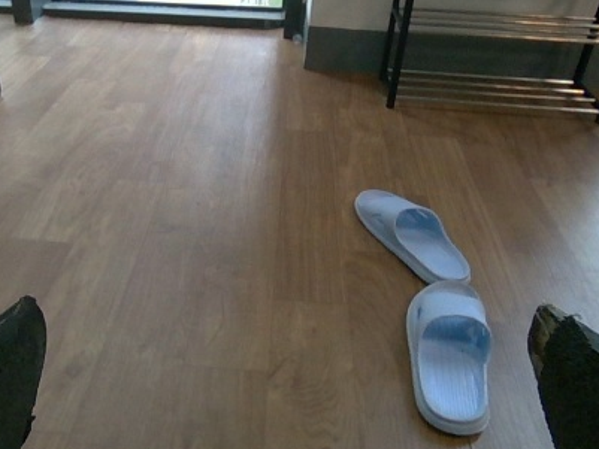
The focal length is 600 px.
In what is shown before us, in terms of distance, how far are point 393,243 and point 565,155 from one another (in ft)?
1.794

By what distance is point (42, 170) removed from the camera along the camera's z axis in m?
1.089

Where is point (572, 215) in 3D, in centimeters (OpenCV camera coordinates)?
(47.2, -1.7, 109.7)

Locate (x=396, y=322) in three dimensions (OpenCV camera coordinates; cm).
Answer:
(12.9, 13.2, 83.6)

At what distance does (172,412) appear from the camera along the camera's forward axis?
68.3 cm

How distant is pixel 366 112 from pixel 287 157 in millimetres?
299

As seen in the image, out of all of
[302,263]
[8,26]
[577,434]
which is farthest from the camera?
[8,26]

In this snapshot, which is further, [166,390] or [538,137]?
[538,137]

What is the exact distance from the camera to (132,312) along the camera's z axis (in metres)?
0.806

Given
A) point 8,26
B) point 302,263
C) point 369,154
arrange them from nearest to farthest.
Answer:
point 302,263, point 369,154, point 8,26

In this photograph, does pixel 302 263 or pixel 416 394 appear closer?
pixel 416 394

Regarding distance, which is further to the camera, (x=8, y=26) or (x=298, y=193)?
(x=8, y=26)

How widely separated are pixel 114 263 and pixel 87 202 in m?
0.188

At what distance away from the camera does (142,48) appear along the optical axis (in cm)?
169.1

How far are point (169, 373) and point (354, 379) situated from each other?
0.226 meters

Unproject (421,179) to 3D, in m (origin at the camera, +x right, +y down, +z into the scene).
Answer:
(0.229, -0.086, 1.164)

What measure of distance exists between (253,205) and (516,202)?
1.558ft

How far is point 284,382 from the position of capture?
2.412ft

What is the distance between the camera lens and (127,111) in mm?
1333

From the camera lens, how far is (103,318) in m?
0.789

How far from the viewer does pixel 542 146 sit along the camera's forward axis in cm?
130.9

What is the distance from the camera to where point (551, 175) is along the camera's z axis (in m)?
1.208

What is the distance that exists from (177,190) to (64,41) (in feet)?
3.167
